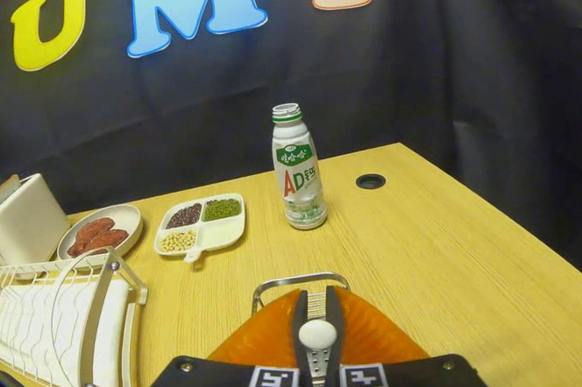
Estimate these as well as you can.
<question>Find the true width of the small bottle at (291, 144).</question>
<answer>5.2cm</answer>
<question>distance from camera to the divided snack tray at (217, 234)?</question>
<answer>39.5cm</answer>
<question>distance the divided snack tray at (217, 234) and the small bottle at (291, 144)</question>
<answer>19.2cm</answer>
